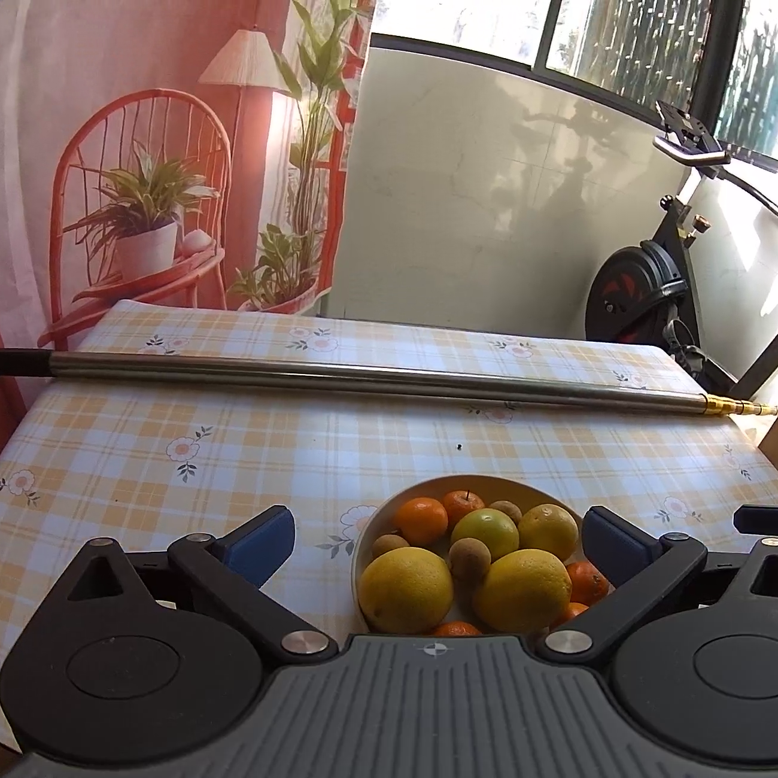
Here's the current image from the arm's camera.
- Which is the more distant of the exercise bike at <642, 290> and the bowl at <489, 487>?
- the exercise bike
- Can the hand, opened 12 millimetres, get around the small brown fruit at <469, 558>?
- no
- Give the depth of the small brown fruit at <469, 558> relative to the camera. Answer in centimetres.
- 27 centimetres
